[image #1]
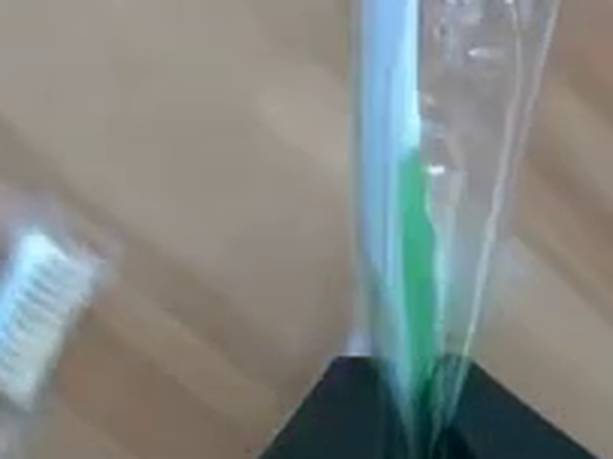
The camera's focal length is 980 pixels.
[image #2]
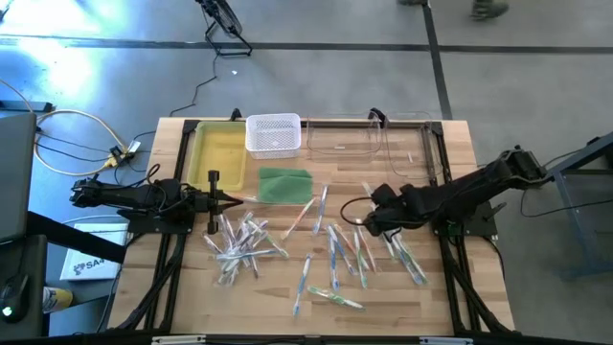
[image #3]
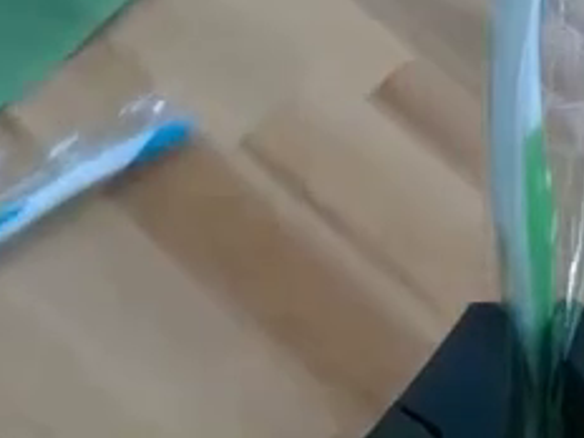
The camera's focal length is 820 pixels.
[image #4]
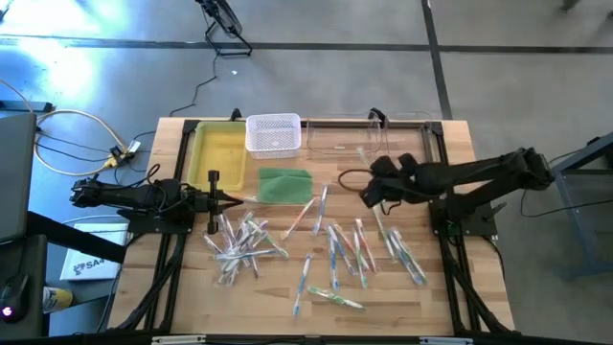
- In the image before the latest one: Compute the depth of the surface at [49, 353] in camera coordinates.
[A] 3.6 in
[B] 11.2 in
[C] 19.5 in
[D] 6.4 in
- B
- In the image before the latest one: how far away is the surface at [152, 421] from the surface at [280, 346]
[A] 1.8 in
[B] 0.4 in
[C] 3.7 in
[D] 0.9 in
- A
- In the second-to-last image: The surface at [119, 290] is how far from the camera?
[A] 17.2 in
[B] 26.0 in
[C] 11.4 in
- C
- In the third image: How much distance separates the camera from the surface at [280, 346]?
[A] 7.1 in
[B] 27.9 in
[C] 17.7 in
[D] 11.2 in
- D
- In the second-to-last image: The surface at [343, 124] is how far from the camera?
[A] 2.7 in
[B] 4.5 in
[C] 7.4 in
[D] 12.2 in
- D
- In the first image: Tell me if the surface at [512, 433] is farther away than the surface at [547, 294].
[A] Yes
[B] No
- B
